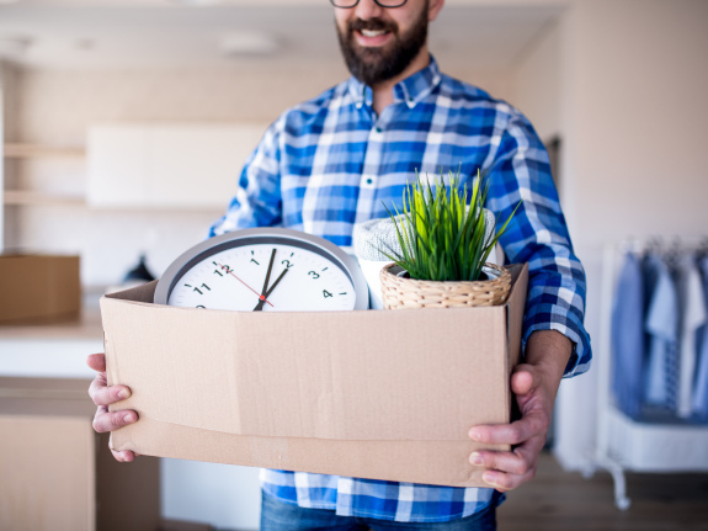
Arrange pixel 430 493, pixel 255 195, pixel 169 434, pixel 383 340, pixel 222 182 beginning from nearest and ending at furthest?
pixel 383 340 < pixel 169 434 < pixel 430 493 < pixel 255 195 < pixel 222 182

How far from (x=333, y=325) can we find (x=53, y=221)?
516 centimetres

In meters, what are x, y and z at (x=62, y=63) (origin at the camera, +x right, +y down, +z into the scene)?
(-2.48, -1.71, 4.65)

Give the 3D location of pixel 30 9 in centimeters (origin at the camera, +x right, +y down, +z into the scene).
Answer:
(-197, -156, 333)

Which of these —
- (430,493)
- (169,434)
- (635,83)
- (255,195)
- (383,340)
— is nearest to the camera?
(383,340)

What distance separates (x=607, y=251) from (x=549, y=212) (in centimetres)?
227

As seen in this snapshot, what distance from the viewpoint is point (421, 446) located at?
54 cm

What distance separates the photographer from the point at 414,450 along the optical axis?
54 cm

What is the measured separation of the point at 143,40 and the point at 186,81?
0.77 meters

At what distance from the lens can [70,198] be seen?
4.75m

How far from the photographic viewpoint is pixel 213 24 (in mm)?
3639

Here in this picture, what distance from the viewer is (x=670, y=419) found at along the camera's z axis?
2.83 metres

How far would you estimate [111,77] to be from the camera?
189 inches

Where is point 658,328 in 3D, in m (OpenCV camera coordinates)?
(1.40, 0.29, 2.53)

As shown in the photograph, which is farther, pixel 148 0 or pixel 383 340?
pixel 148 0

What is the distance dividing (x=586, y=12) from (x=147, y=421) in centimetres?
329

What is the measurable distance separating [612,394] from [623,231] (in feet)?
2.98

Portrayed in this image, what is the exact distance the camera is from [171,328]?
1.76 ft

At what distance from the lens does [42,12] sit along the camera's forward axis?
11.1ft

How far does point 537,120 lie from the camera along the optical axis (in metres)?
3.97

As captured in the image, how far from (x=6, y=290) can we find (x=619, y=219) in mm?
2994

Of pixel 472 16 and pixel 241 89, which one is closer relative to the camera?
pixel 472 16

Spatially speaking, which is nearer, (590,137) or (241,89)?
(590,137)
